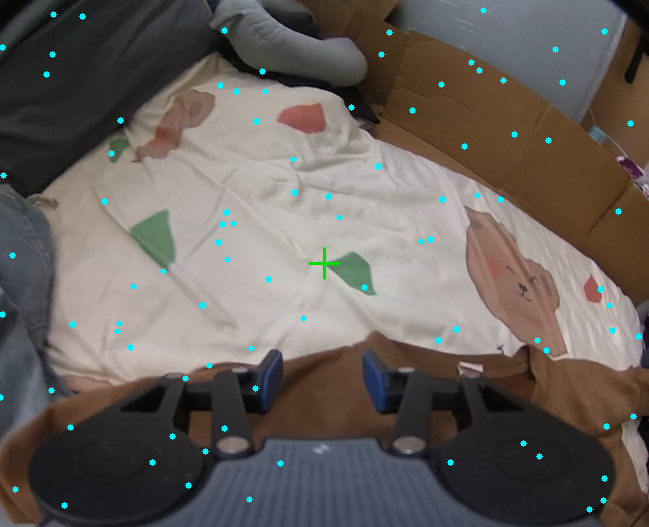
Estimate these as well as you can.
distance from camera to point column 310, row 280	26.0cm
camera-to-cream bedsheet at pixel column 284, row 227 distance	29.0cm
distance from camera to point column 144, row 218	25.0cm
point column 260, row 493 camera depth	4.4cm
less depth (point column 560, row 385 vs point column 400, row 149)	point column 560, row 385
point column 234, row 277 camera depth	24.6cm
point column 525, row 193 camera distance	48.4cm
